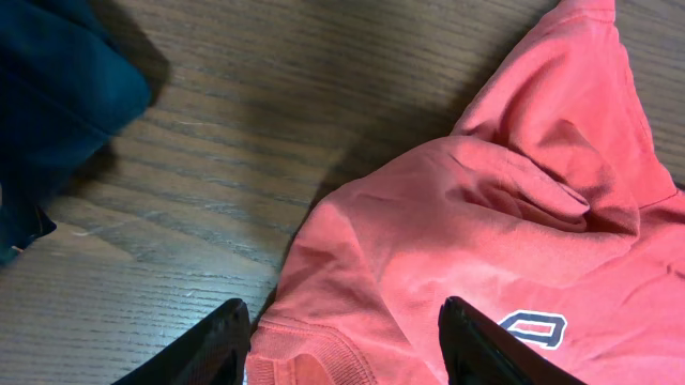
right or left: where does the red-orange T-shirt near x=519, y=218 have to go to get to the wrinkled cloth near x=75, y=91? left
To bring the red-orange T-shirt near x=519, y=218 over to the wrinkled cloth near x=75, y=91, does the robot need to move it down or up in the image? up
